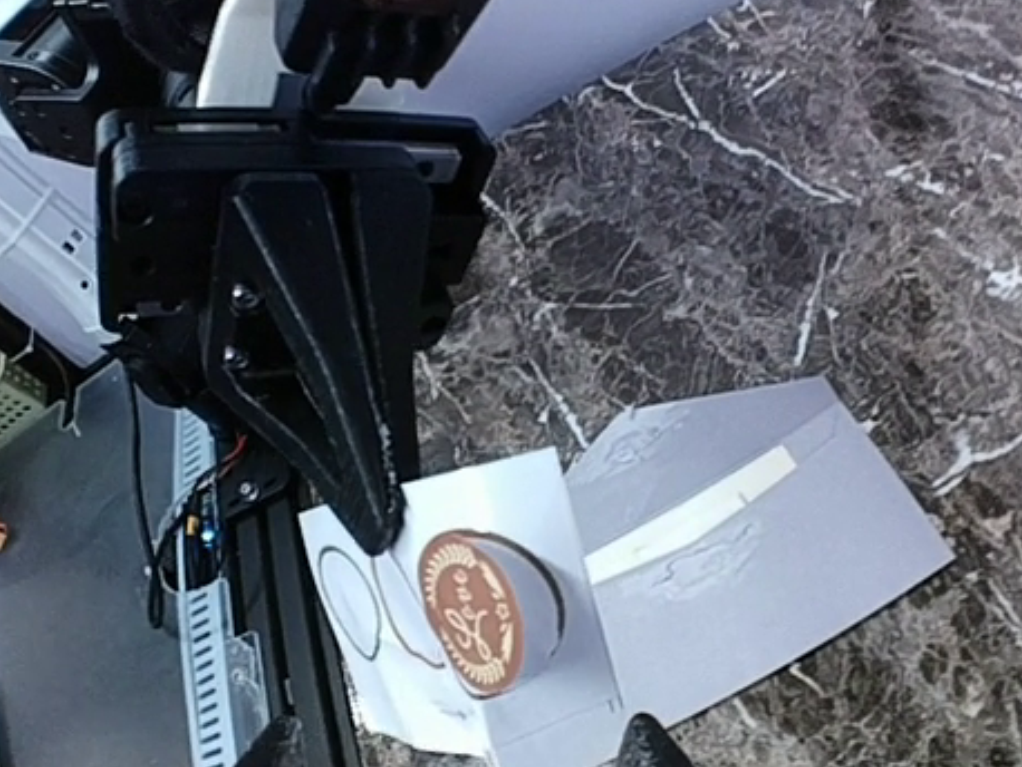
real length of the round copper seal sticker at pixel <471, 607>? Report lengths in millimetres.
29 millimetres

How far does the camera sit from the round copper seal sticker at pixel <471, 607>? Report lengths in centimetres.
13.0 centimetres

